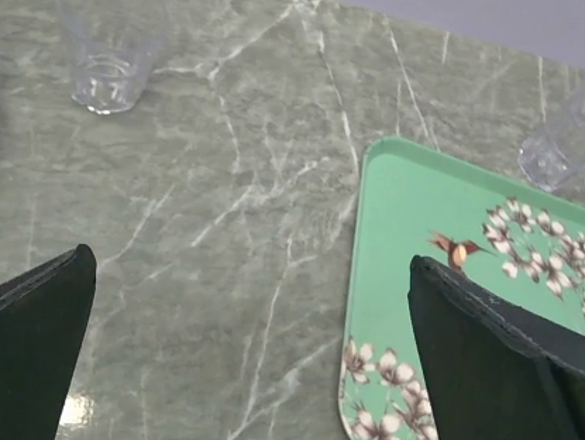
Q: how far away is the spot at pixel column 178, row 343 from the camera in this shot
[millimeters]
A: Its depth is about 408 mm.
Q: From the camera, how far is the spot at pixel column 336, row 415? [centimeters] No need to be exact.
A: Close to 43 cm.
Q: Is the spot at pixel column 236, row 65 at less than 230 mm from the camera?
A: No.
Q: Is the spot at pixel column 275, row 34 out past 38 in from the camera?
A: No.
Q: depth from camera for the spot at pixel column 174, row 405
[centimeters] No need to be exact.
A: The depth is 39 cm.
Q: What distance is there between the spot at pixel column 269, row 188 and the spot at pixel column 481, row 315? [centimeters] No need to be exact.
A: That's roughly 40 cm.
